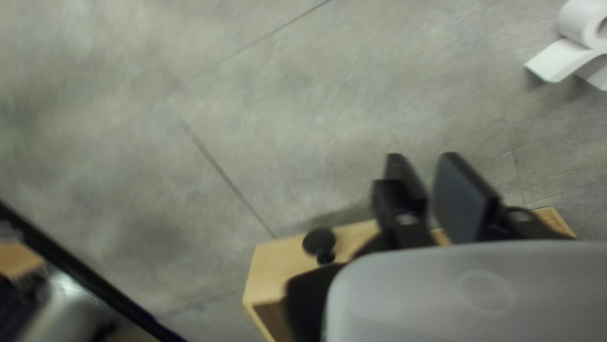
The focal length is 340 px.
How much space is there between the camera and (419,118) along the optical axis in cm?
35.1

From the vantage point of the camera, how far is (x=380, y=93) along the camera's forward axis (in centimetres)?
33.8

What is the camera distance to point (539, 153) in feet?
1.196

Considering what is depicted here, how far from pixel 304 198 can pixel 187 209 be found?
0.160 meters

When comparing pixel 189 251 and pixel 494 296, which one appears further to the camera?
pixel 189 251

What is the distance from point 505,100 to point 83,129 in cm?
45.5

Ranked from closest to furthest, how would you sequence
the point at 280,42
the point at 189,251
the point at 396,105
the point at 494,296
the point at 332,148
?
the point at 494,296 < the point at 280,42 < the point at 396,105 < the point at 332,148 < the point at 189,251

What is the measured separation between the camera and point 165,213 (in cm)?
46.6

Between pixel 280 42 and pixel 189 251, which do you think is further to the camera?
pixel 189 251

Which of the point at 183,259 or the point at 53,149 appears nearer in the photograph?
the point at 53,149

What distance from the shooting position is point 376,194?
142mm

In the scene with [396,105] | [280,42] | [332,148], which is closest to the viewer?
[280,42]

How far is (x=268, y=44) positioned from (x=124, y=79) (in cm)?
15.6

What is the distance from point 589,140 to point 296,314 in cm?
40.0

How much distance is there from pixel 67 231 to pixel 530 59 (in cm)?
61.9

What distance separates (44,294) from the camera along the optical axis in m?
0.550

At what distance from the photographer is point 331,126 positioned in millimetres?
365

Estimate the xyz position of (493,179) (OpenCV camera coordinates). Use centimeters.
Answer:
(22.0, 0.7, 38.9)

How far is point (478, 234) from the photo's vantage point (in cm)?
12.5

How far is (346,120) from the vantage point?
36.0 centimetres

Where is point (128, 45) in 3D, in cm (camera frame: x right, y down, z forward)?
(-16.7, -12.3, 32.9)

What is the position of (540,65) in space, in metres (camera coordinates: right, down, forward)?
(0.214, -0.096, 0.304)
